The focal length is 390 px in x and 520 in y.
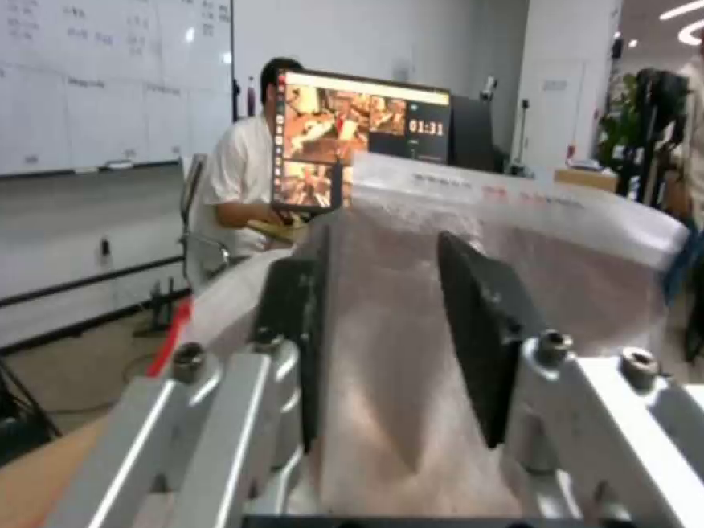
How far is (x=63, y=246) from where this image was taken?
7.968 feet

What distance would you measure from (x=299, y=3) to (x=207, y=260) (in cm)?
227.2

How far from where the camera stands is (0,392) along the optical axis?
1.772 metres

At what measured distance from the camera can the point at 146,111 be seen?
8.494 feet

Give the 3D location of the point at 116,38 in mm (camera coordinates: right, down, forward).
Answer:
(-1442, -1032, 2364)

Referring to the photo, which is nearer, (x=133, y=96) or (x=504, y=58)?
(x=133, y=96)

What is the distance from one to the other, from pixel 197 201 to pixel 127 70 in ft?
3.556

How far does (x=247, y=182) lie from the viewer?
6.289 ft

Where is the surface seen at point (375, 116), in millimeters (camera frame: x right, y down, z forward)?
(86, -400, 1408)

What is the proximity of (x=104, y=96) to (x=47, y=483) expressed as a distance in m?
2.422

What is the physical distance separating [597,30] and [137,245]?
521.4cm

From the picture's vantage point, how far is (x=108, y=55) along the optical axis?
235.0 cm

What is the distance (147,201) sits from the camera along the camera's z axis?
2803 mm

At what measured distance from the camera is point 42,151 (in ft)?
7.034

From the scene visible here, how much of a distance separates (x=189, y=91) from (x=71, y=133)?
797mm

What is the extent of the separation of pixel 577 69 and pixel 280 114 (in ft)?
15.625

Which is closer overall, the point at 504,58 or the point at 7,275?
the point at 7,275

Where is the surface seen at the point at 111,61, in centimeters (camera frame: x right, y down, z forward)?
(-147.3, -93.0, 236.7)

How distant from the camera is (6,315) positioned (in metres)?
2.214

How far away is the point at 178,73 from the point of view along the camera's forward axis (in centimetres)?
270.2

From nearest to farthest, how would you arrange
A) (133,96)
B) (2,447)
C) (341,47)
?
(2,447) → (133,96) → (341,47)

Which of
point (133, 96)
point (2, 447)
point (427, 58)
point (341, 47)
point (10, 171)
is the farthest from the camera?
point (427, 58)

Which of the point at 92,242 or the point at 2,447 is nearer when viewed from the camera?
the point at 2,447
